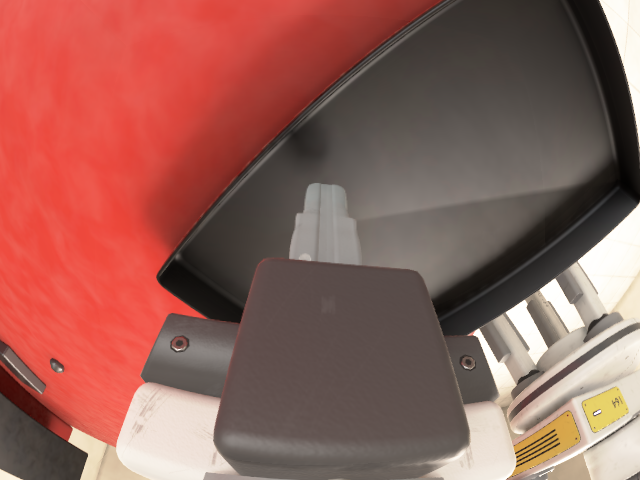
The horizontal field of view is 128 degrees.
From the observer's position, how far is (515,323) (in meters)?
1.589

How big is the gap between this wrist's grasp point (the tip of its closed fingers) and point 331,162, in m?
0.023

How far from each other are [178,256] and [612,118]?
37.4 cm

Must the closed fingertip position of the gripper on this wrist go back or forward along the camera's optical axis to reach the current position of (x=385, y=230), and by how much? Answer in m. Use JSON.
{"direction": "forward", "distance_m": 0.032}

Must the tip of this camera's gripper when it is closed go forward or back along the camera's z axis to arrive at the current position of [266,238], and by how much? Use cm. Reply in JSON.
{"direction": "forward", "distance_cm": 3.8}

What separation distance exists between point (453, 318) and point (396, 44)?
22.7 cm

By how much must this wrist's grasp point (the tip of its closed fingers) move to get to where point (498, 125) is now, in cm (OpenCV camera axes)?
(11.3, -4.9, -1.6)

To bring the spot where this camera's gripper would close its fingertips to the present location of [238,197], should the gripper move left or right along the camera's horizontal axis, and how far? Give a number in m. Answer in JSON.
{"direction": "left", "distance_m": 0.058}

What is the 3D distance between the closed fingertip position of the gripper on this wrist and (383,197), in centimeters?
4.3

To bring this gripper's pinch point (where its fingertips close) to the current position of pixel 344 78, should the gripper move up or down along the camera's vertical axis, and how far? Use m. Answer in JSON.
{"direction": "up", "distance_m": 0.048}

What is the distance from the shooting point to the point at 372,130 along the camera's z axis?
0.160 metres

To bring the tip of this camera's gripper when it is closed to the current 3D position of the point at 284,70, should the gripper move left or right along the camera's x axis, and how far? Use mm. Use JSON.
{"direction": "left", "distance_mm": 23}

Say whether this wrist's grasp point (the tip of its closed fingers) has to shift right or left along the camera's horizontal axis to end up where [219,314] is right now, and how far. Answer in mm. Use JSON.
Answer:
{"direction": "left", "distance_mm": 86}

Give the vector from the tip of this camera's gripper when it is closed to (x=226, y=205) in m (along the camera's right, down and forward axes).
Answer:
(-0.068, 0.001, 0.023)

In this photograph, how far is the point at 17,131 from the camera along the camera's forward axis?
147 mm

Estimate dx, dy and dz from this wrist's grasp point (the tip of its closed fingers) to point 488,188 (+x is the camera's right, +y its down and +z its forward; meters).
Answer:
(0.116, -0.011, 0.010)

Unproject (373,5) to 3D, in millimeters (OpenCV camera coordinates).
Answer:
(29, -129, 119)

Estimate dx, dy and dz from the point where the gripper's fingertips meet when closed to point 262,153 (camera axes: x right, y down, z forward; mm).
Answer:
(-32, -18, -29)

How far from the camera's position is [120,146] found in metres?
0.166

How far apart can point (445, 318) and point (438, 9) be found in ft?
0.802
